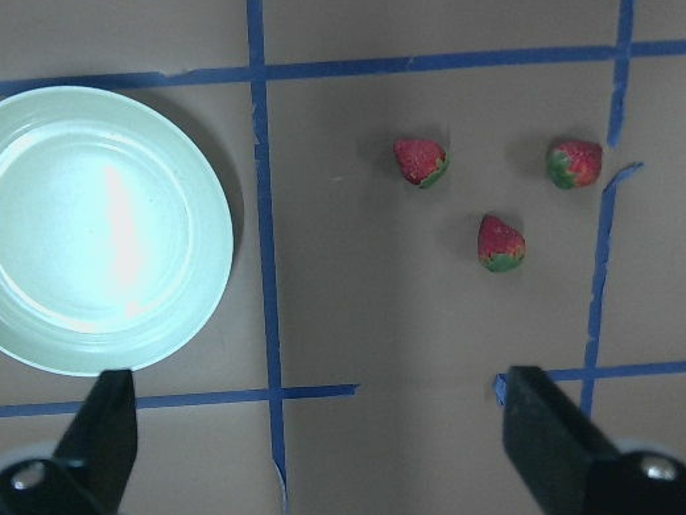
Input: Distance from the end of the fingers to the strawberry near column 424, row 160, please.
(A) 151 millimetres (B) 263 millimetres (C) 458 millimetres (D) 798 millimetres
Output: B
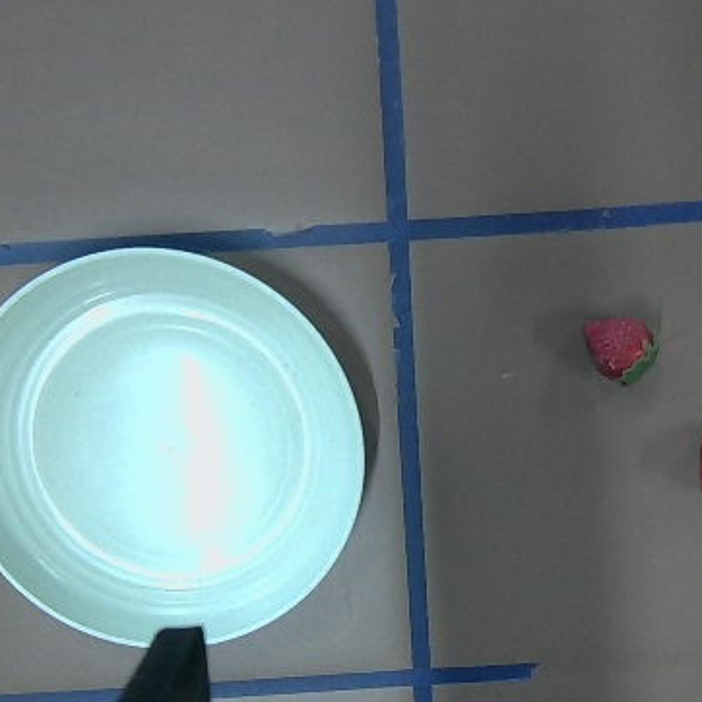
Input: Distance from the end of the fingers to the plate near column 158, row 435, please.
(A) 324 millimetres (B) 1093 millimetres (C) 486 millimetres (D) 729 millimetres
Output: A
